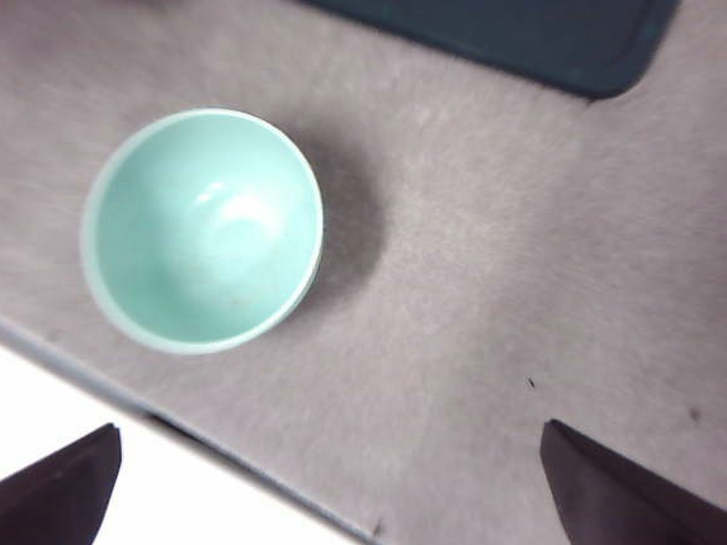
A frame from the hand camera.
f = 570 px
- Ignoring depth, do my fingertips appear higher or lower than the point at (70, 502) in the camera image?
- higher
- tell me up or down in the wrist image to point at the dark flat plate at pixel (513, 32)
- up
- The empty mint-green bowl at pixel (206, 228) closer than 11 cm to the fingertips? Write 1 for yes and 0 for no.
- 0
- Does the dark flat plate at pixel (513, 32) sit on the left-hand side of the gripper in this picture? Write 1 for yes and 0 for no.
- 0
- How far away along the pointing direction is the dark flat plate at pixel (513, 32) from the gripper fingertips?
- 23.6 cm
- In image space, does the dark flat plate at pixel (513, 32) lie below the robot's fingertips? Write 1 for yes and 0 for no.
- 0
